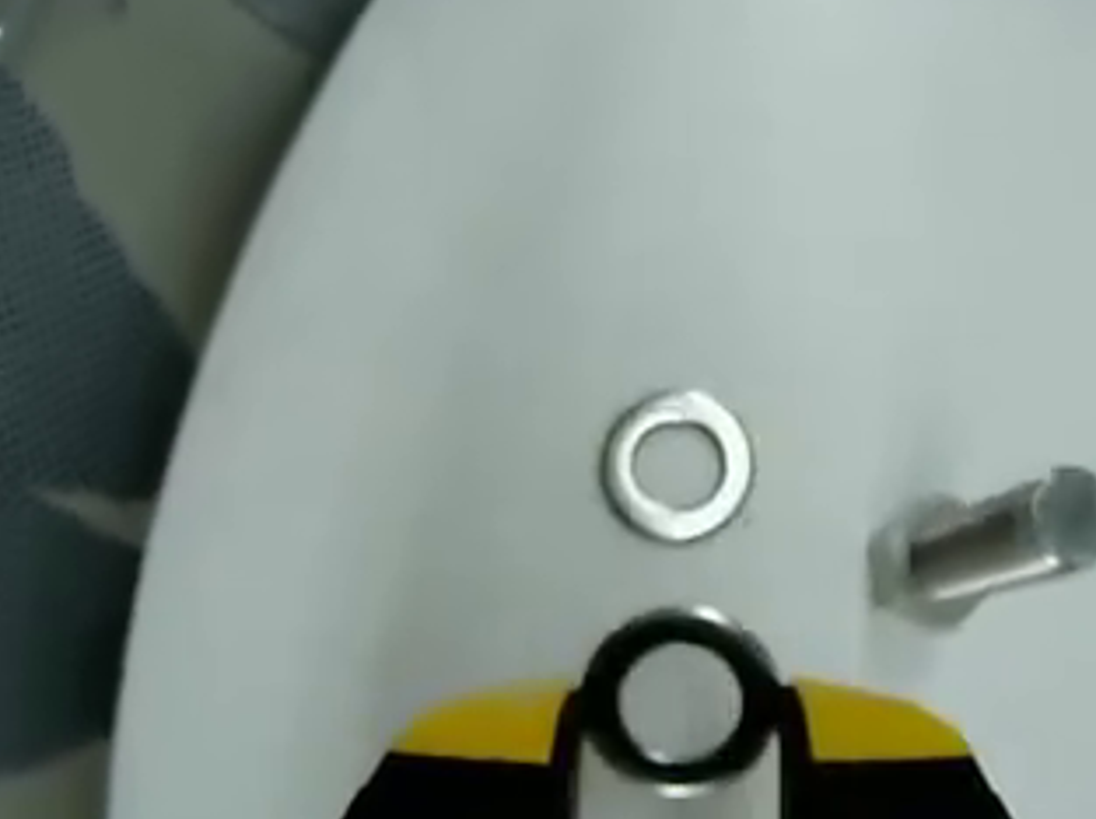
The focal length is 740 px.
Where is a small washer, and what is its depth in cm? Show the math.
Pixel: (649, 516)
Edge pixels: (617, 512), (738, 421)
Apparent span = sqrt((738 - 617)^2 + (512 - 421)^2) = 151 px
True span: about 3.6 cm
Distance from the camera = focal length * true span / apparent span = 740 * 3.6 / 151 = 17.6 cm
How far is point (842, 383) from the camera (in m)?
0.183
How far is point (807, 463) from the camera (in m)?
0.176
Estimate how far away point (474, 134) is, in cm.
20.8
